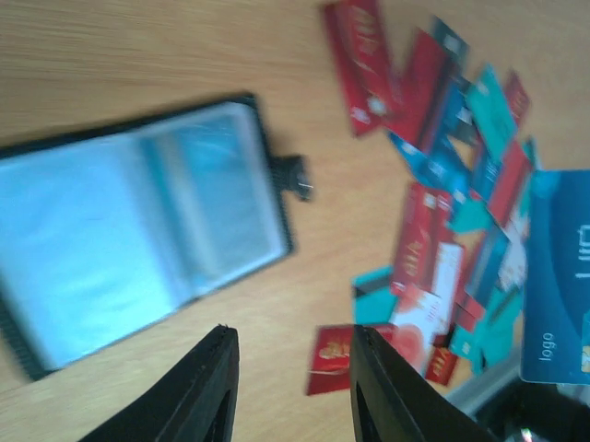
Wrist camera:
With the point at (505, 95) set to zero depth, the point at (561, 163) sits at 99 mm.
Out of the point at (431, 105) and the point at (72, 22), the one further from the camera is the point at (431, 105).
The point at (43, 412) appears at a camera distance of 174 mm.
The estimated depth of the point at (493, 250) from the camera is 388 mm.
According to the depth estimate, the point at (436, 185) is 316 mm from the camera.
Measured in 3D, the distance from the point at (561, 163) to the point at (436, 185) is 266 mm.
